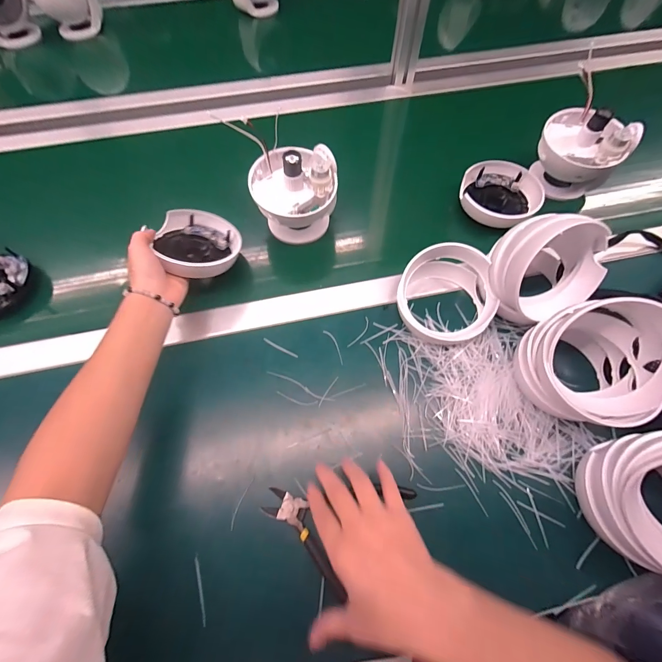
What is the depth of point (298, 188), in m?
0.404
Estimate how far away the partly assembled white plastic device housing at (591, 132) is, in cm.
49.8
